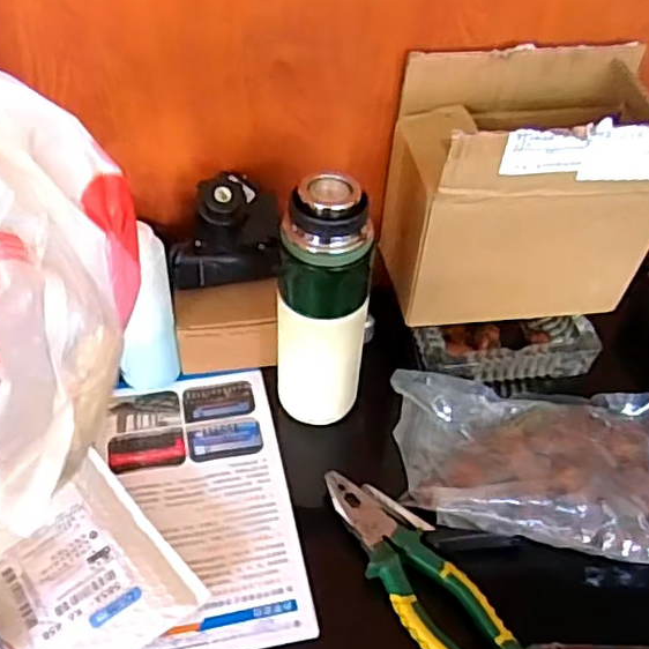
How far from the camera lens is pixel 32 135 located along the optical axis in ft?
1.161

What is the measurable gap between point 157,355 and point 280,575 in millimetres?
210

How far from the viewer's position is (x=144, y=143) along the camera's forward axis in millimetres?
568

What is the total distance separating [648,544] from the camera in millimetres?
502

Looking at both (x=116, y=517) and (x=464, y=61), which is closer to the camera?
(x=116, y=517)

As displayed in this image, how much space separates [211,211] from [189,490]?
0.697ft

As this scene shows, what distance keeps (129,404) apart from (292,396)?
0.457 ft

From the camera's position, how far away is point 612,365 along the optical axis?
0.704 meters

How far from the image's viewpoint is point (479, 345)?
1.976 feet

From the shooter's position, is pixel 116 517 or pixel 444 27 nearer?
pixel 116 517

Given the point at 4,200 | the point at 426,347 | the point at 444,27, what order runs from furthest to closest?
the point at 426,347 > the point at 444,27 > the point at 4,200

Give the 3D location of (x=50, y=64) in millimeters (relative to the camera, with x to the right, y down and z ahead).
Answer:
(-191, -180, 509)

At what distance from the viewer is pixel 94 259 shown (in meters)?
0.347

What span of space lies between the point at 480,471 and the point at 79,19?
16.72 inches

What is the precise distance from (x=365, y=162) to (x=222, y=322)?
7.09 inches

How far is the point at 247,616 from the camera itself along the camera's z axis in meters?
0.463

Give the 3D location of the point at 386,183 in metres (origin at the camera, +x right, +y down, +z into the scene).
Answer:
(0.053, -0.119, 0.618)

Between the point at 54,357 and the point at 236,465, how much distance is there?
0.829ft

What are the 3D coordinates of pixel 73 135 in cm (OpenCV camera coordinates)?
(-12.0, -8.9, 34.6)

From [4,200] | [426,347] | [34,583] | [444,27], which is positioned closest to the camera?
[4,200]

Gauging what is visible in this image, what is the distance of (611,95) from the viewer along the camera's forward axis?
58.5 centimetres

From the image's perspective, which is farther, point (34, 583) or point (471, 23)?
point (471, 23)

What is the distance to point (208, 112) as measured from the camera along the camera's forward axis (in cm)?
56.4
